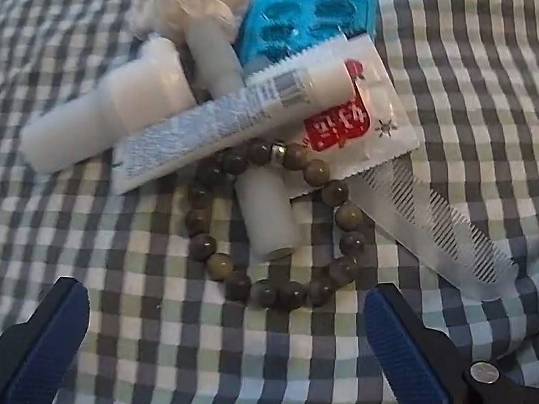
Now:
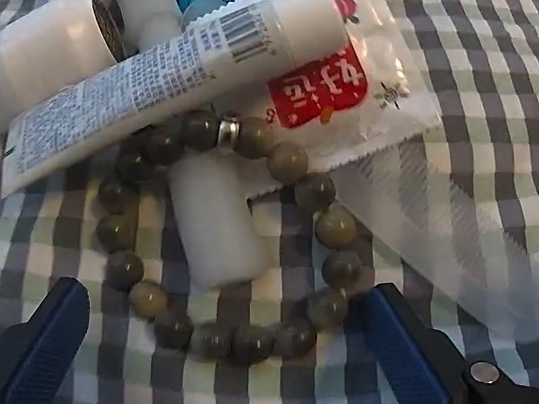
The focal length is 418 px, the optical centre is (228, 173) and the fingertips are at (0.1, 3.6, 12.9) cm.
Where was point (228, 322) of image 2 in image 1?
[275, 282]
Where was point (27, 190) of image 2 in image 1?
[127, 193]
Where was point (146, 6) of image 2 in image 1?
[217, 63]
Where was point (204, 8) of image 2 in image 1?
[258, 66]
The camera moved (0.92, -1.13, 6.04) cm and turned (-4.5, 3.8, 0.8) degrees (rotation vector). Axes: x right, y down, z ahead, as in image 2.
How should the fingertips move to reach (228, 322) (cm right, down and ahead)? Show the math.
In image 1: (275, 282)
Lens distortion: small
Corrected for the turn = (275, 282) rotated by (4.5, -3.8, -0.8) degrees = (248, 247)
Disparity in y = 247 − 322 = -75 px
Pixels from centre = 247 − 173 = 74 px
Depth = (focal length × move down − pixels from centre × move ahead) / disparity = (418 × (-1.13) − 74 × 6.04) / (-75) = (-472.34 − 446.96) / (-75) = -919.3 / (-75) = 12.3 cm
Right of the camera ≈ 0.0 cm
Down from the camera ≈ 4.6 cm
From the fingertips = (right, down, depth) − fingertips = (0.0, 4.6, 12.3) − (0.1, 3.6, 12.9) = (-0.1, 1.0, -0.6) cm
Would closing now pinch that exact spot? yes
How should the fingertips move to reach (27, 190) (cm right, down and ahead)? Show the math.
In image 1: (127, 193)
Lens distortion: too large to triangulate
Depth by eye ≈ 14.3 cm
Right of the camera ≈ -7.5 cm
Down from the camera ≈ 0.6 cm
From the fingertips = (right, down, depth) − fingertips = (-7.5, 0.6, 14.3) − (0.1, 3.6, 12.9) = (-7.6, -3.0, 1.4) cm
Would closing now pinch that exact spot? no
